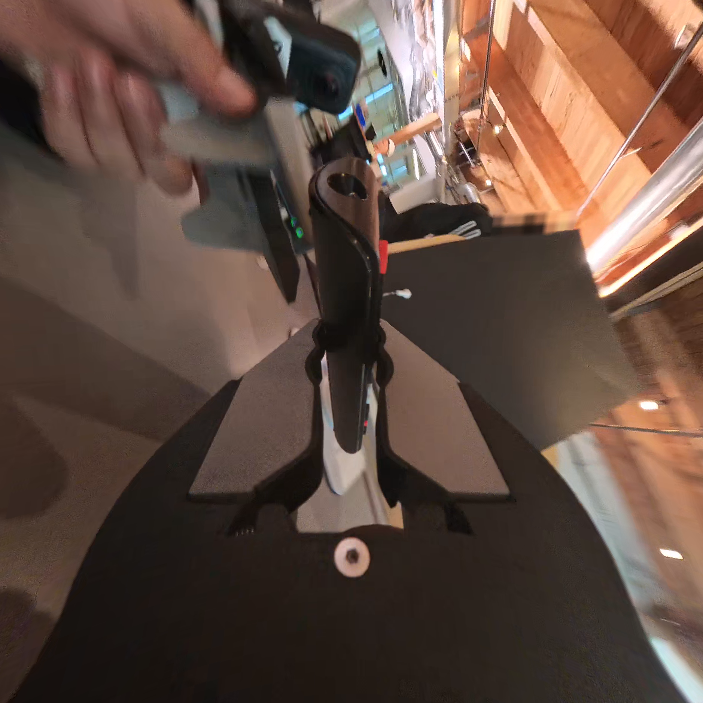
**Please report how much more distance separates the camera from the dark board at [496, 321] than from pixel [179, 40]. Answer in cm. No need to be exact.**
27 cm

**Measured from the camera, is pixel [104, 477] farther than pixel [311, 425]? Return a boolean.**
true

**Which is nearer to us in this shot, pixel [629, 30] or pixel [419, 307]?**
pixel [419, 307]

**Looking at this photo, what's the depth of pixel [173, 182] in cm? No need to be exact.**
17 cm

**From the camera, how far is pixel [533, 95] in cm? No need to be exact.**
413 cm

